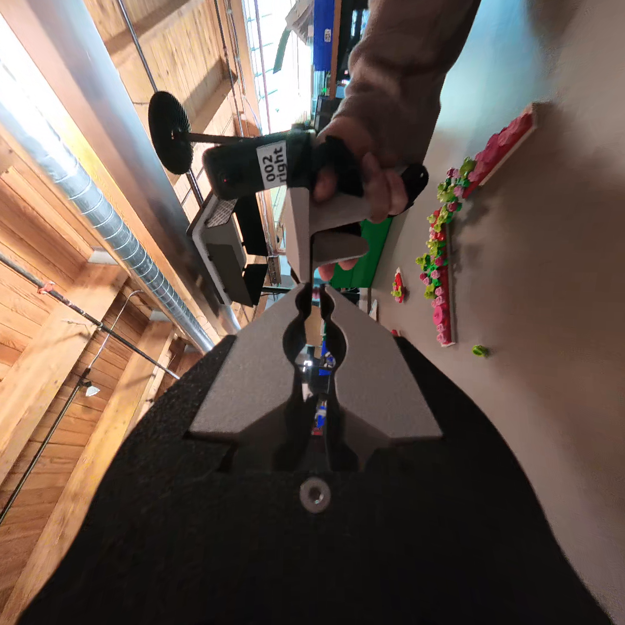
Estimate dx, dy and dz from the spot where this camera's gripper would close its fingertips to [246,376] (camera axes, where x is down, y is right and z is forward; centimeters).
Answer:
(3.5, -2.0, -7.3)

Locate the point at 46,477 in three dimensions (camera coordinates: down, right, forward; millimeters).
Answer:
(1626, -2628, 2586)

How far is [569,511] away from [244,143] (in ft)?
1.012

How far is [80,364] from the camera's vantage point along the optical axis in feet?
9.222

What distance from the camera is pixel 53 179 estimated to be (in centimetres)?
165.6

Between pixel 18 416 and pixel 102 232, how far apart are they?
1532 millimetres

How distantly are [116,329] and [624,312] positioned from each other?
407.1 cm

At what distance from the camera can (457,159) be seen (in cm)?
23.6

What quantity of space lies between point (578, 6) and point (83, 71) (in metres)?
2.606

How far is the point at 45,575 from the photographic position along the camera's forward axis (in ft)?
8.023

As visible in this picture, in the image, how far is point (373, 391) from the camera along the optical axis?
0.075 metres

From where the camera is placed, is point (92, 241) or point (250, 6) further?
point (250, 6)

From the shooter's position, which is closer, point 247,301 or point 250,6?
point 247,301

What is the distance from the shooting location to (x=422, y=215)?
1.033 feet

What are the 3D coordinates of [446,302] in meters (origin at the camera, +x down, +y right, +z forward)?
(-0.008, 0.108, 0.212)

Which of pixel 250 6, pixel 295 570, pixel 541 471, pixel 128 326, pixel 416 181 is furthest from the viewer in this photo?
pixel 250 6

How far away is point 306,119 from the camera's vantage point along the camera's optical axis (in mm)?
4828

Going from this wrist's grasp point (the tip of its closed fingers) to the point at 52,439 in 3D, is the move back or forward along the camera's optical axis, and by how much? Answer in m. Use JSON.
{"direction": "forward", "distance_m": 2.450}

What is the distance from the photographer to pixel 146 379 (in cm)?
340.8

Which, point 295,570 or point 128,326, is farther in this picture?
point 128,326

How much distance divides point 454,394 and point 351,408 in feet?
0.100

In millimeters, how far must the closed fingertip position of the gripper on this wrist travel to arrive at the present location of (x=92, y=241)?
3603

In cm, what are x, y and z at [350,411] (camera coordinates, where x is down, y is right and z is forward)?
(2.6, 1.0, 6.9)

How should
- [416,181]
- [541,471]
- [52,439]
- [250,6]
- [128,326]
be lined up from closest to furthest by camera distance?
1. [541,471]
2. [416,181]
3. [52,439]
4. [128,326]
5. [250,6]

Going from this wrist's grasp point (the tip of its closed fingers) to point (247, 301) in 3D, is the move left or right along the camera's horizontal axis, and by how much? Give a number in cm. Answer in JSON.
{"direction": "left", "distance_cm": 18.5}

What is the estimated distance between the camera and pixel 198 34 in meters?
4.188

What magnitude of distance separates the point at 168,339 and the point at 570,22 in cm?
422.3
